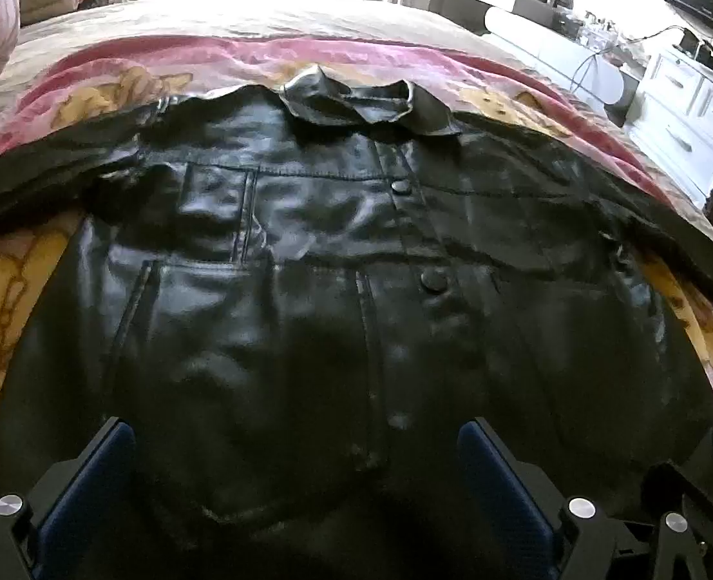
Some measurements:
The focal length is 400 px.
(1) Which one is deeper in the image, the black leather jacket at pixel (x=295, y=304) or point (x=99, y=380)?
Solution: the black leather jacket at pixel (x=295, y=304)
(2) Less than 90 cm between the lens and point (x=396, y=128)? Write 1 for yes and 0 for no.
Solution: 1
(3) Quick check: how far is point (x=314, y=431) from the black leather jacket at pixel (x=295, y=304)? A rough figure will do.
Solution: 7 cm
